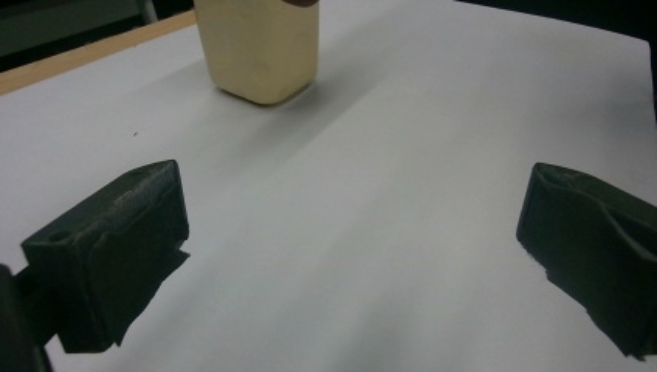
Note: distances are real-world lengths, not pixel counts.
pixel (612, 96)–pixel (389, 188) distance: 27.6 cm.
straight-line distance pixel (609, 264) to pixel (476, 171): 19.0 cm.
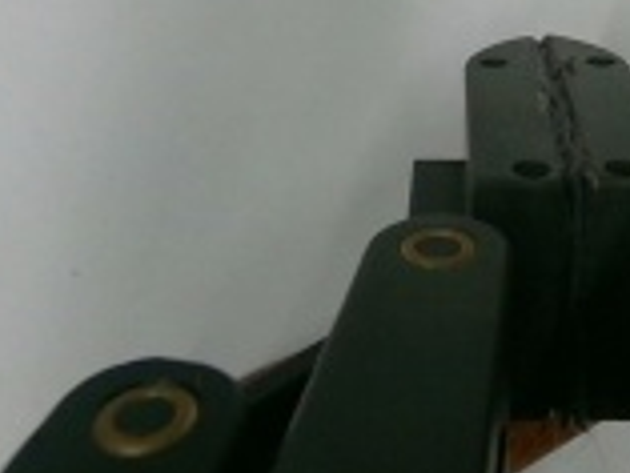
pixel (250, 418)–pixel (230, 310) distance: 7.0 cm.
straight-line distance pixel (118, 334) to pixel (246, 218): 2.8 cm.
